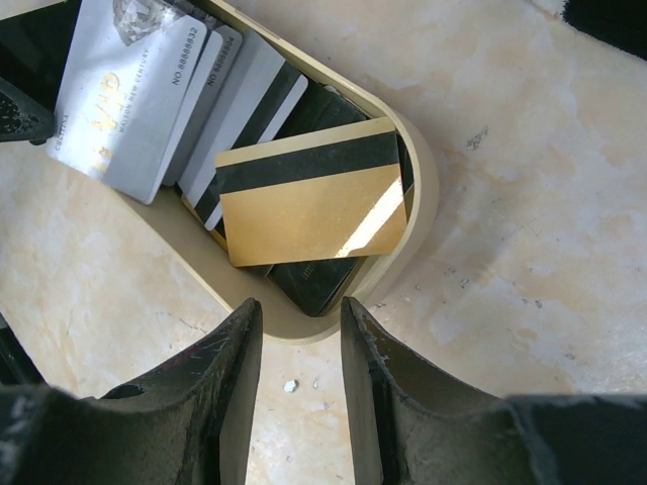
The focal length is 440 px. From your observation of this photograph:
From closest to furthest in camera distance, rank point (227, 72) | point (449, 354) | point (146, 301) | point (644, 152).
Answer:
point (644, 152), point (449, 354), point (227, 72), point (146, 301)

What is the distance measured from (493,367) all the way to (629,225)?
7.2 cm

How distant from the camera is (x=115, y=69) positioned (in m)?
0.188

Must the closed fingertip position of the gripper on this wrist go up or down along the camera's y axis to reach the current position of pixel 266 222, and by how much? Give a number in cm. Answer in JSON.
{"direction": "up", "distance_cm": 3.0}

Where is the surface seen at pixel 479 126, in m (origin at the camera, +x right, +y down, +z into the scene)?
(0.061, -0.045, 0.173)

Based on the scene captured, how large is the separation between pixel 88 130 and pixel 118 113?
1.7 cm

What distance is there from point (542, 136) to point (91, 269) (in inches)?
10.67

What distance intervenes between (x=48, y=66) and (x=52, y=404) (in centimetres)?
21.4

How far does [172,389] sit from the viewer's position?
72 millimetres

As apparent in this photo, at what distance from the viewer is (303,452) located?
0.221m

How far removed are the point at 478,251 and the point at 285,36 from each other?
5.24 inches

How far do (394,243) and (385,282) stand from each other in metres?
0.024

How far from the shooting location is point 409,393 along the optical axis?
2.84 inches

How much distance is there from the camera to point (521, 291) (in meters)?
0.171

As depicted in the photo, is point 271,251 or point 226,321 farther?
point 271,251

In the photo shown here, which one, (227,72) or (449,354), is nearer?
(449,354)

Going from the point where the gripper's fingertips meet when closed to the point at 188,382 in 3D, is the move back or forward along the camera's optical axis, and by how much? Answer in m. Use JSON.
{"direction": "back", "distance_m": 0.072}

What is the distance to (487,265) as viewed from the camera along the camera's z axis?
6.91 inches

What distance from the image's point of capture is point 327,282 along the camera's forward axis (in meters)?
0.191

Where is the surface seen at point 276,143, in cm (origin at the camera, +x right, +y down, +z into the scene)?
(-2.1, -4.3, 19.1)

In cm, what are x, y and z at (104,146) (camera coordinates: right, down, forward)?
(-10.1, -4.4, 19.8)

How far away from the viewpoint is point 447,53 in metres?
0.176

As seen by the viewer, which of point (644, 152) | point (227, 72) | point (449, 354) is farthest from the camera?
point (227, 72)

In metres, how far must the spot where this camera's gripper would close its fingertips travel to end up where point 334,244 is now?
0.044

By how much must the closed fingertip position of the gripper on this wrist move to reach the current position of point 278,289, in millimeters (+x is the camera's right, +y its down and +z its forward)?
(-13, 0, 54)

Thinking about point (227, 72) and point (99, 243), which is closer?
point (227, 72)

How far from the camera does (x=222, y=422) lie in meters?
0.077
